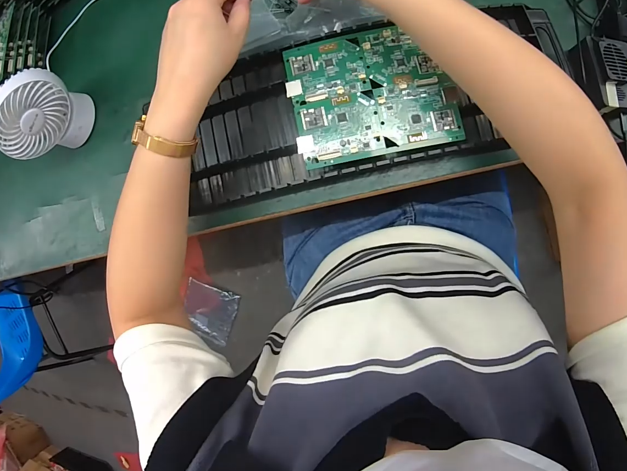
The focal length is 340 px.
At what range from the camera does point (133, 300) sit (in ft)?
0.842

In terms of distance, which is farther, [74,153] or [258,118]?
[74,153]

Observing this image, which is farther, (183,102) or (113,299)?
(113,299)

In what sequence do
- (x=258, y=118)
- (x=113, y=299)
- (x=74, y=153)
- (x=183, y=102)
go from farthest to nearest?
(x=74, y=153)
(x=258, y=118)
(x=113, y=299)
(x=183, y=102)

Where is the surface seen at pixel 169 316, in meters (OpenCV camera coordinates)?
(-0.130, 0.074, 0.283)

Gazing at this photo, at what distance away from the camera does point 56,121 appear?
12.22 inches

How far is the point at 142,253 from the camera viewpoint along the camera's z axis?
24.7 centimetres

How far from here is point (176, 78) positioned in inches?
8.03

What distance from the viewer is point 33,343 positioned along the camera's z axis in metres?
0.858

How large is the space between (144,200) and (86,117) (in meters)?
0.242

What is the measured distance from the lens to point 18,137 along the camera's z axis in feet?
0.892

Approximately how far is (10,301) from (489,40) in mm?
1531

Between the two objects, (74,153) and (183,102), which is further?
(74,153)

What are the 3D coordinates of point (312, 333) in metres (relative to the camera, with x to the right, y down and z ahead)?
(-0.001, 0.085, 0.284)

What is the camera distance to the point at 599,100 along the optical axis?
222mm

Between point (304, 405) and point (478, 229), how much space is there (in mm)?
320

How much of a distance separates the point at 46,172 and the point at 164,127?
1.184 feet

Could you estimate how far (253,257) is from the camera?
1.162 meters

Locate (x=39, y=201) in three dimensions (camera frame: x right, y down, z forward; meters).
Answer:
(-0.438, -0.048, 0.409)

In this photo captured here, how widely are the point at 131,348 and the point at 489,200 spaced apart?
0.461 m

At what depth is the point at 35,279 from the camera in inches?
35.38

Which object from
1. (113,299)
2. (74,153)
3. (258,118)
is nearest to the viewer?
(113,299)

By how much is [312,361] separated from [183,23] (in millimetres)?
278
